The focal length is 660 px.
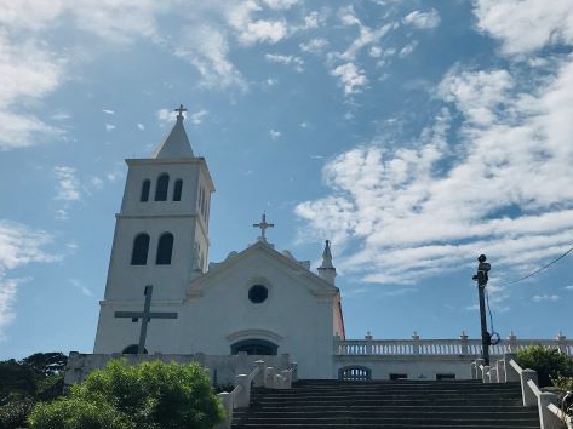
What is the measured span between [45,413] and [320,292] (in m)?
18.8

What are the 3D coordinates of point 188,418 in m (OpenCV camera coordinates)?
(-2.06, 4.28, 13.61)

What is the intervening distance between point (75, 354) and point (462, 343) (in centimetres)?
1606

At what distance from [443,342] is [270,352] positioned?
7722 millimetres

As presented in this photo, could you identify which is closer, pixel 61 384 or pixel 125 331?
pixel 61 384

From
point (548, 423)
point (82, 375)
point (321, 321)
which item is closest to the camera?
point (548, 423)

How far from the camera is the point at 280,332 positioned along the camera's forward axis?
30278 millimetres

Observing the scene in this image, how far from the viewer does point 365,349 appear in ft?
95.1

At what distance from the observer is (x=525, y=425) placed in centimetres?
1490

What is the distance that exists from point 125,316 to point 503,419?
69.7 feet

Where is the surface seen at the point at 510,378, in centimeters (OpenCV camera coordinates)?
(656, 484, 1952)

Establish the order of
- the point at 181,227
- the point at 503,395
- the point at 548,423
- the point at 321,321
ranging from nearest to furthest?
the point at 548,423, the point at 503,395, the point at 321,321, the point at 181,227

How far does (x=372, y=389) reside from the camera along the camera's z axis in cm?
1910

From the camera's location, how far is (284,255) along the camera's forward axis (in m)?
32.4

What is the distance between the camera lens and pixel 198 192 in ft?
123

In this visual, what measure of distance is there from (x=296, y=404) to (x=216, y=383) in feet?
21.1

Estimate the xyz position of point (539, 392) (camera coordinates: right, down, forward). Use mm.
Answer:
(5765, 4066, 15200)

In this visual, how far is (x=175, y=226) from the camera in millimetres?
36100

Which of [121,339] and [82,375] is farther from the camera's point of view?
[121,339]

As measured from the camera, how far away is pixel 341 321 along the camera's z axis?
36.1 metres

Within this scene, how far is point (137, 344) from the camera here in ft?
106

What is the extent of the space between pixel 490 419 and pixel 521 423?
0.72 metres

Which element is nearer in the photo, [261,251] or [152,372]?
[152,372]
